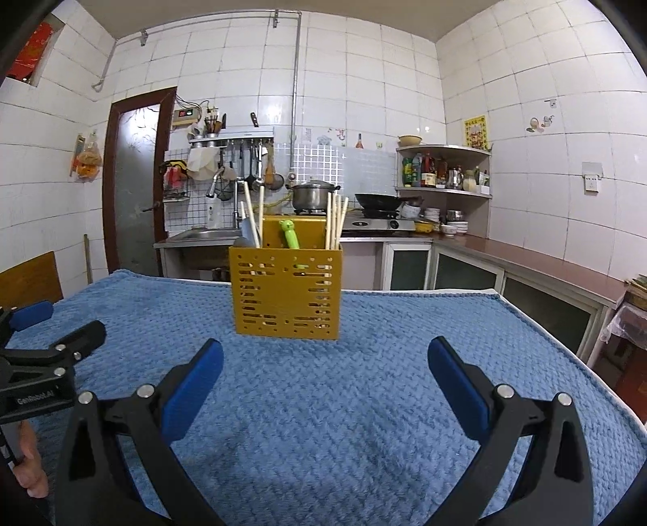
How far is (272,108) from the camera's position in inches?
59.27

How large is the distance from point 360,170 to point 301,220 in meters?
1.56

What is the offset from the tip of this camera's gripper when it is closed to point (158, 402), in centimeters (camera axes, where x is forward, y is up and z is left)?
(-7.1, -0.8, 5.5)

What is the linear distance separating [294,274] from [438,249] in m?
1.20

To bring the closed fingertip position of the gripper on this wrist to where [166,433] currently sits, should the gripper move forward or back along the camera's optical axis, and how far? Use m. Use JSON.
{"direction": "back", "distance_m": 0.077}

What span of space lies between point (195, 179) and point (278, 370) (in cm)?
167.6

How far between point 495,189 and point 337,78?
1450 millimetres

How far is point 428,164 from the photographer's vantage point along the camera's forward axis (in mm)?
1597

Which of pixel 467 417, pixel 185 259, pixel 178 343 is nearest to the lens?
pixel 467 417

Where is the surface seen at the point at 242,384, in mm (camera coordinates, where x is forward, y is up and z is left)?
(242, -132, 90)

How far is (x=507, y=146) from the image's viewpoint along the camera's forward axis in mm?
1217

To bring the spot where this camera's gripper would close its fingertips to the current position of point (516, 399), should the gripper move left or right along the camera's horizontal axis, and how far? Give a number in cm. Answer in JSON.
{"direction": "right", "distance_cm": 6.0}

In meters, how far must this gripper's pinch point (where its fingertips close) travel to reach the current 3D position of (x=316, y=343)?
0.22

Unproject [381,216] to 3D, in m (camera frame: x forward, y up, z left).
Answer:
(1.449, 0.294, -0.345)

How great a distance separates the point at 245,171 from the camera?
153.0cm

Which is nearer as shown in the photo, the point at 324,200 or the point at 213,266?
the point at 213,266

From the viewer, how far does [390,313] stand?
43.2 cm

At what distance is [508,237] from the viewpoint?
134.5cm

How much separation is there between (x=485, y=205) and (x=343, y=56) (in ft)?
5.30

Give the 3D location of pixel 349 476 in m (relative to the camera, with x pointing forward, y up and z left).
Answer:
(0.141, -0.163, -0.019)

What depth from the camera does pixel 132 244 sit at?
153.3 cm

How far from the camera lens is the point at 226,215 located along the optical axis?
1.60m

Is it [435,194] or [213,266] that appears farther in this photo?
[435,194]

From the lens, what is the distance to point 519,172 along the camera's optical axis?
1.17 metres

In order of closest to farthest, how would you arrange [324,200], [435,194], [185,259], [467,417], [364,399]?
[467,417] → [364,399] → [185,259] → [324,200] → [435,194]

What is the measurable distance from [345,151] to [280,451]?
184.5 centimetres

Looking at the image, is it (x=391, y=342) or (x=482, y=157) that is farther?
(x=482, y=157)
